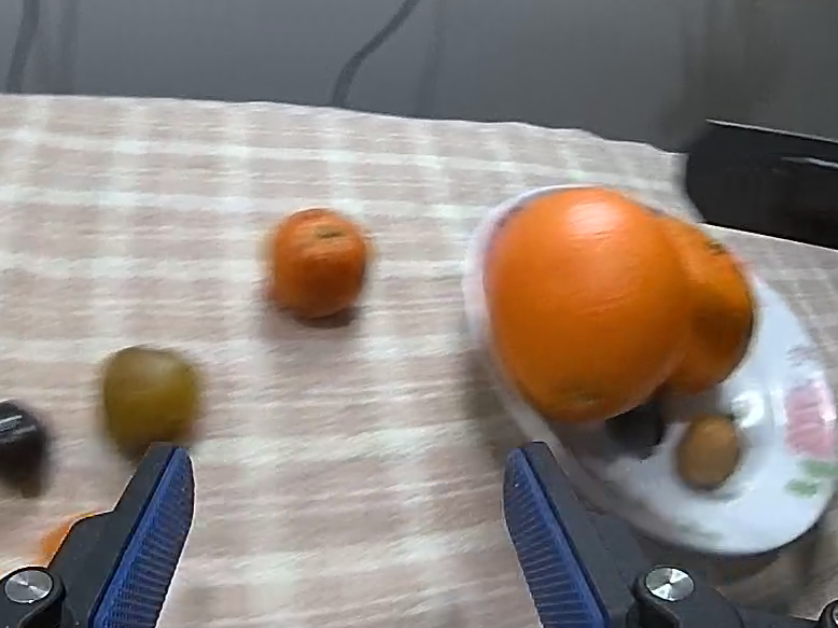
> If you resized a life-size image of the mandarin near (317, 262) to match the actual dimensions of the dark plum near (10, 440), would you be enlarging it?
No
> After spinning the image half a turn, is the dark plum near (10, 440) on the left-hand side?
No
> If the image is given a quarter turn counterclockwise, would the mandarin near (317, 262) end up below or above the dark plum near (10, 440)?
Above
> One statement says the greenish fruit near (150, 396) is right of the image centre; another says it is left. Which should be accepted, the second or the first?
The second
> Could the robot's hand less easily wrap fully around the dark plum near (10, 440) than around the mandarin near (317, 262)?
No
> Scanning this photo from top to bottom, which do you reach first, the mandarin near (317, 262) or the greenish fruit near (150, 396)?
The mandarin
